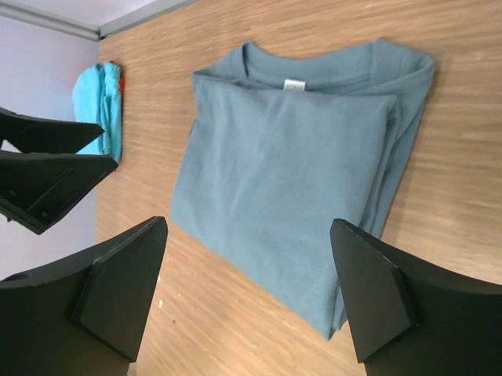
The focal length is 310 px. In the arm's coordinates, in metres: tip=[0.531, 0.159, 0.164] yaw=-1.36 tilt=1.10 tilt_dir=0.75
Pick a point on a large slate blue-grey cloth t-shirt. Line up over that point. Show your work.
Large slate blue-grey cloth t-shirt: at (281, 162)
Going straight down, the gripper lands at: (353, 212)
Error right in the picture ≈ -0.068 m
Error up in the picture ≈ 0.040 m
Picture right, in the arm's axes = (cos(yaw), sin(yaw)) = (cos(-1.36), sin(-1.36)) = (0.209, -0.978)
Picture up, in the arm's axes = (-sin(yaw), cos(yaw)) = (0.978, 0.209)
Move = error right × picture right + error up × picture up = -0.068 × (0.209, -0.978) + 0.040 × (0.978, 0.209) = (0.025, 0.075) m
Goal = tip + move = (0.531, 0.159) + (0.025, 0.075) = (0.556, 0.234) m
Distance to move = √(0.025² + 0.075²) = 0.079 m
Lined up already (within 0.02 m)? 0.079 ≥ 0.02, so no
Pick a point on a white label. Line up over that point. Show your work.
White label: at (290, 84)
Going straight down, the gripper lands at: (353, 212)
Error right in the picture ≈ -0.075 m
Error up in the picture ≈ 0.116 m
Picture right, in the arm's axes = (cos(yaw), sin(yaw)) = (cos(-1.36), sin(-1.36)) = (0.209, -0.978)
Picture up, in the arm's axes = (-sin(yaw), cos(yaw)) = (0.978, 0.209)
Move = error right × picture right + error up × picture up = -0.075 × (0.209, -0.978) + 0.116 × (0.978, 0.209) = (0.098, 0.098) m
Goal = tip + move = (0.531, 0.159) + (0.098, 0.098) = (0.629, 0.257) m
Distance to move = √(0.098² + 0.098²) = 0.139 m
Lined up already (within 0.02 m)? 0.139 ≥ 0.02, so no
